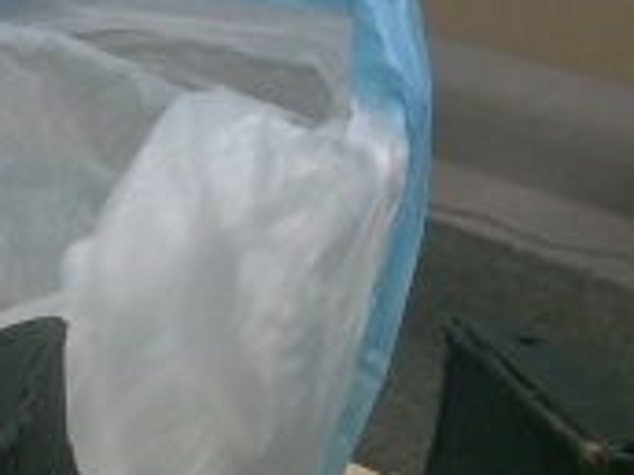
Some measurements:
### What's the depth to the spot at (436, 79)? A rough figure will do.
The depth is 2.07 meters.

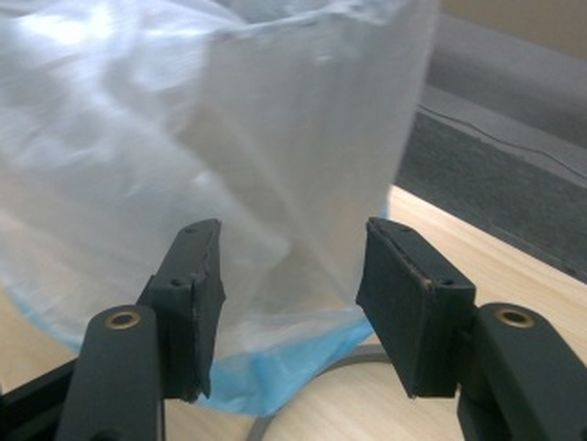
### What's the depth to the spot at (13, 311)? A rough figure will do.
The depth is 0.30 meters.

